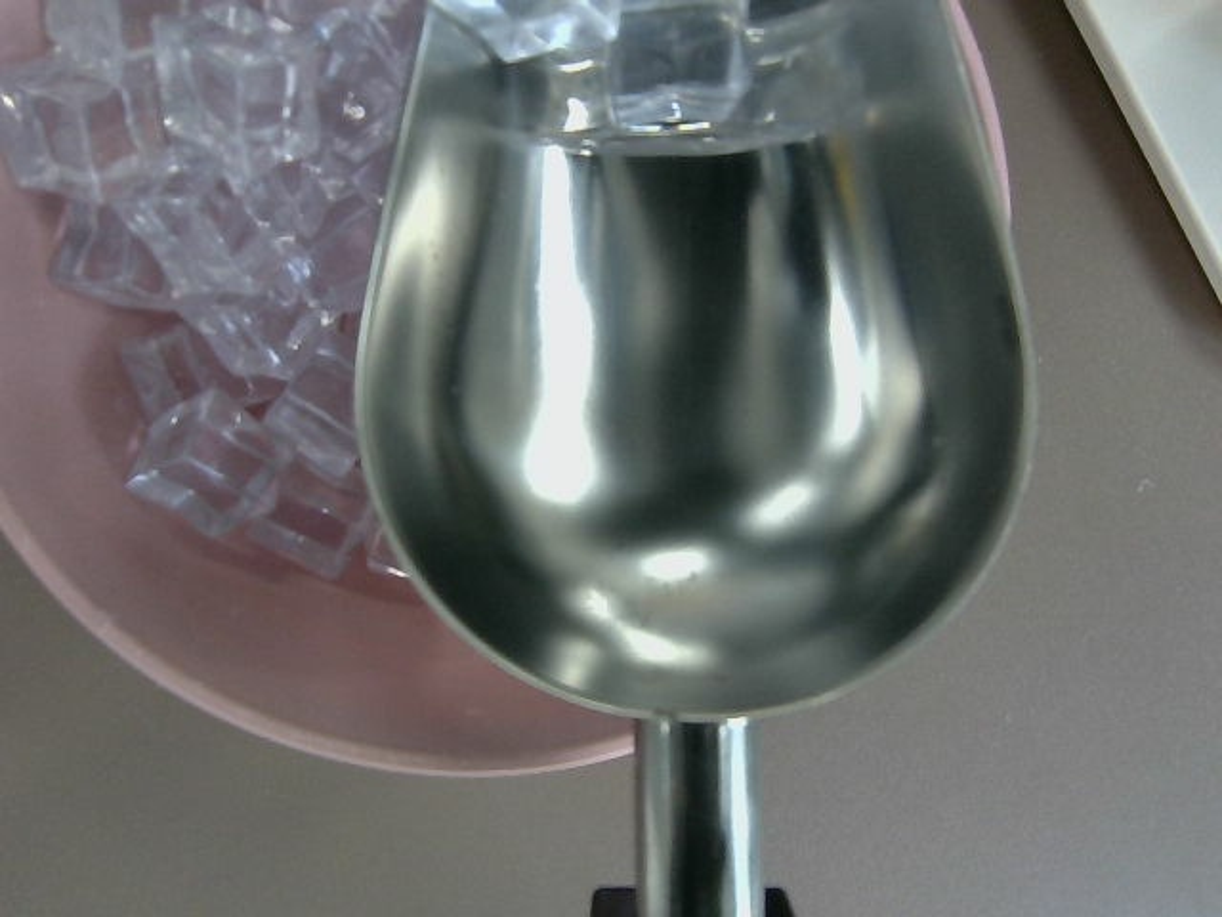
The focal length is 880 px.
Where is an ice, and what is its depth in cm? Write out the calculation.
Position in the image: (210, 463)
Edge pixels: (149, 427), (273, 498)
Span in pixels = √((273 − 149)² + (498 − 427)²) = 143 px
Physical span ≈ 3.1 cm
Distance from the camera = focal length × physical span / span in pixels = 880 × 3.1 / 143 = 19.1 cm
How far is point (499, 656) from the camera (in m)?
0.11
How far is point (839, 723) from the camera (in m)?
0.27
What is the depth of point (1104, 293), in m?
0.28
